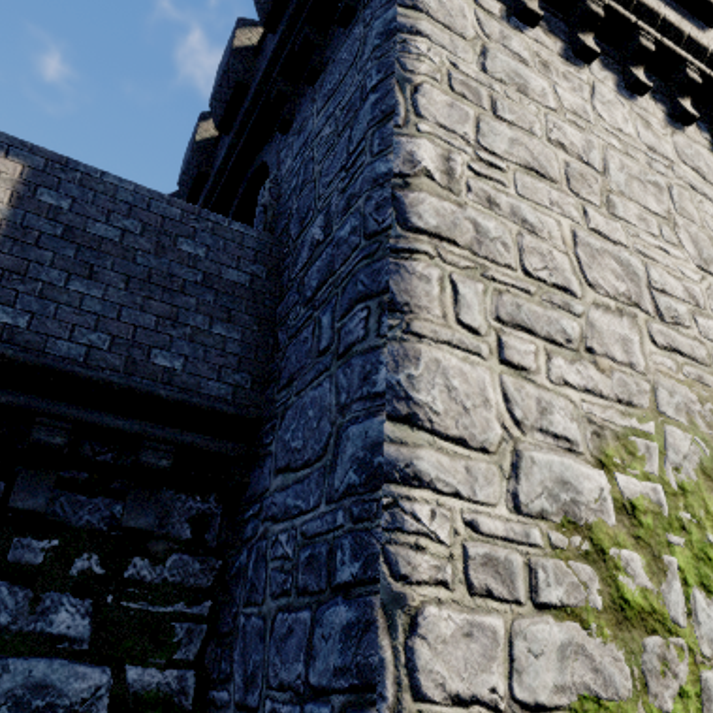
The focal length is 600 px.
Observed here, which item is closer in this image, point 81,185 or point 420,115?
point 420,115

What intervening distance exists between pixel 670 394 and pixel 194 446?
4781mm

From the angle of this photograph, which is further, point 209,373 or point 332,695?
point 209,373

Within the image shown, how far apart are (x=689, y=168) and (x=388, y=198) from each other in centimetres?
549

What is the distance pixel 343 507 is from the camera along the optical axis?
426 centimetres

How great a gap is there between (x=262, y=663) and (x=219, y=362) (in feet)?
10.1

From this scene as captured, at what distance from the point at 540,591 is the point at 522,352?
1935 mm

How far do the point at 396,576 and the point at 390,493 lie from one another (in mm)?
535

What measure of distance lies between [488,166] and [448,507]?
11.8ft

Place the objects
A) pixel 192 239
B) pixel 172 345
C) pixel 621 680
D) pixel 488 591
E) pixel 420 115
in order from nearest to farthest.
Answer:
pixel 488 591 < pixel 621 680 < pixel 420 115 < pixel 172 345 < pixel 192 239

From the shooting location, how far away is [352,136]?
6480 millimetres

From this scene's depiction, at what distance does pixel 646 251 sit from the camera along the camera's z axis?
23.0ft

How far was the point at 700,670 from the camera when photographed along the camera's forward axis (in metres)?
4.71

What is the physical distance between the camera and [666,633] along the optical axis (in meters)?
4.69

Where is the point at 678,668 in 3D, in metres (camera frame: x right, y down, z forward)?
(2.42, 2.36, 4.60)

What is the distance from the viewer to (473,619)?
12.7 feet

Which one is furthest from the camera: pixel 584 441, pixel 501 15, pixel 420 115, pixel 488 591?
pixel 501 15

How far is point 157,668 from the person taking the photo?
5.47m

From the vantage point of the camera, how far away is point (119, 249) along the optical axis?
21.3ft

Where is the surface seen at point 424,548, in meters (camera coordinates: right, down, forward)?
(0.44, 1.25, 3.92)

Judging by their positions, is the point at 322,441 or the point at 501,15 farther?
the point at 501,15

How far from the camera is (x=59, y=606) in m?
5.28

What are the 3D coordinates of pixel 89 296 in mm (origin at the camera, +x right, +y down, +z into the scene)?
(-2755, -616, 6097)
